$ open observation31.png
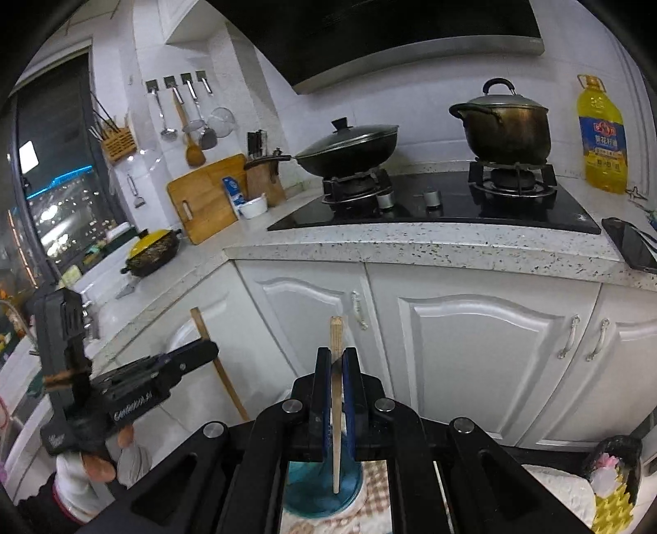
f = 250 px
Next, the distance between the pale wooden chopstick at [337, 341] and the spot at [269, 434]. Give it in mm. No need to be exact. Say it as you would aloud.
Sixty millimetres

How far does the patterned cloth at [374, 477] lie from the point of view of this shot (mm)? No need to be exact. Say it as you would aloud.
Three hundred thirteen millimetres

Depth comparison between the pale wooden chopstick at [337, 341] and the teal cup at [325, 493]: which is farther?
The teal cup

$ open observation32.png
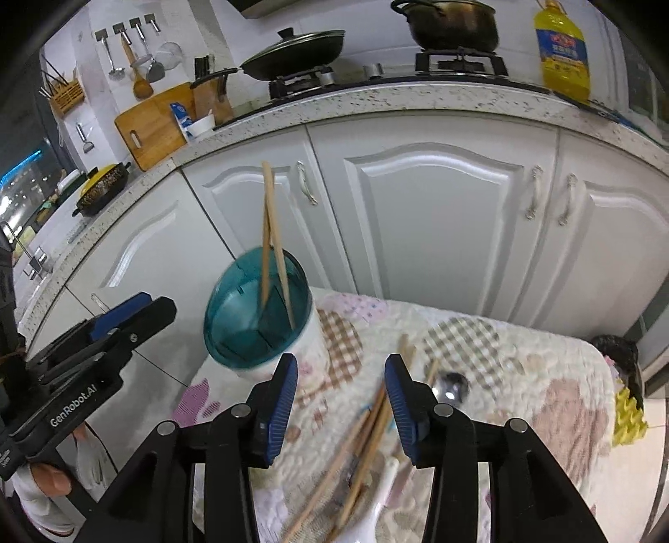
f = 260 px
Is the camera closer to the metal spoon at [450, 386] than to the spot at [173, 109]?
Yes

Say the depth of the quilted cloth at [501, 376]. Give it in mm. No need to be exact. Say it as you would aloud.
Two hundred forty-one millimetres

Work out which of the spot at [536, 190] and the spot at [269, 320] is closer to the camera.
The spot at [269, 320]

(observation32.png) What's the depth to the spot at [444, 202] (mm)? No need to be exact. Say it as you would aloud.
Four hundred twenty-four millimetres

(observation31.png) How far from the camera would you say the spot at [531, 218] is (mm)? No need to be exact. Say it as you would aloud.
Three hundred fourteen millimetres

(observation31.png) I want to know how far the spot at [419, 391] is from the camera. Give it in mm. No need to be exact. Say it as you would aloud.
Six hundred thirty millimetres

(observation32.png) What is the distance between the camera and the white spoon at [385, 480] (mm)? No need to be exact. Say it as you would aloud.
Two hundred eight millimetres

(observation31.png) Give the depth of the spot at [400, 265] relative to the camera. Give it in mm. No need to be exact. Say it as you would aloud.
Four hundred thirty millimetres

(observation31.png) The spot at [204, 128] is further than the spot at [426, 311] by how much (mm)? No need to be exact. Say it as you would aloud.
Three hundred thirty-five millimetres

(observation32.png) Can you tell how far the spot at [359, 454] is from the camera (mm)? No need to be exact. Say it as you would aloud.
Two hundred thirty-two millimetres

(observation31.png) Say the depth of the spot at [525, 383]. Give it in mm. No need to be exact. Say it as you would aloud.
Four hundred eight millimetres

